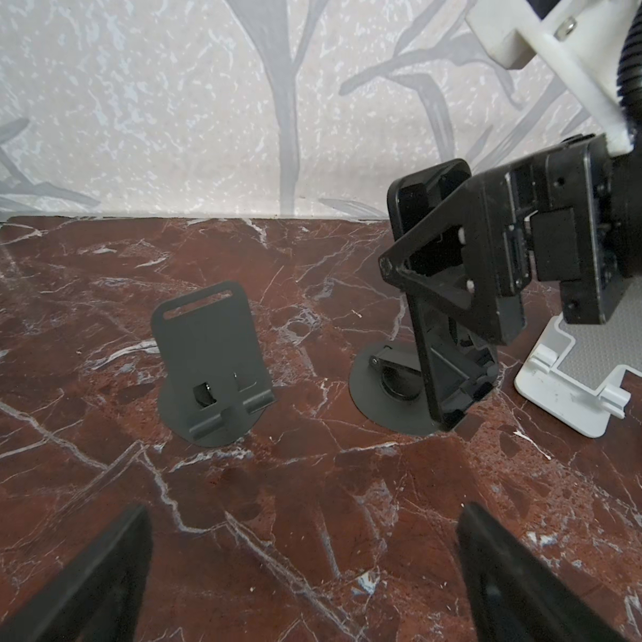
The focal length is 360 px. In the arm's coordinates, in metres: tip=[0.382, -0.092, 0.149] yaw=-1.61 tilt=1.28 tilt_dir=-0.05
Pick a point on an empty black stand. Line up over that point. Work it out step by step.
Empty black stand: at (207, 356)
Where the gripper would land: (293, 621)
Offset right in the image ≈ -0.057 m
Offset up in the image ≈ 0.111 m
Image right, in the arm's axes = (cos(yaw), sin(yaw)) = (cos(-1.61), sin(-1.61)) = (-0.039, -0.999)
Image up, in the arm's axes = (-sin(yaw), cos(yaw)) = (0.999, -0.039)
Move = offset right × image right + offset up × image up = -0.057 × (-0.039, -0.999) + 0.111 × (0.999, -0.039) = (0.113, 0.053) m
New position = tip + move = (0.382, -0.092) + (0.113, 0.053) = (0.495, -0.039) m
Length of the move = √(0.113² + 0.053²) = 0.125 m
Already lined up (within 0.02 m)? 0.125 ≥ 0.02, so no
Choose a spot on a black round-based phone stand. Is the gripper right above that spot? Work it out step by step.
Black round-based phone stand: at (382, 400)
Where the gripper would land: (293, 621)
Offset right in the image ≈ 0.066 m
Offset up in the image ≈ 0.129 m
Image right, in the arm's axes = (cos(yaw), sin(yaw)) = (cos(-1.61), sin(-1.61)) = (-0.039, -0.999)
Image up, in the arm's axes = (-sin(yaw), cos(yaw)) = (0.999, -0.039)
Move = offset right × image right + offset up × image up = 0.066 × (-0.039, -0.999) + 0.129 × (0.999, -0.039) = (0.126, -0.071) m
New position = tip + move = (0.382, -0.092) + (0.126, -0.071) = (0.508, -0.163) m
Length of the move = √(0.126² + (-0.071)²) = 0.145 m
Lined up (within 0.02 m)? 0.145 ≥ 0.02, so no
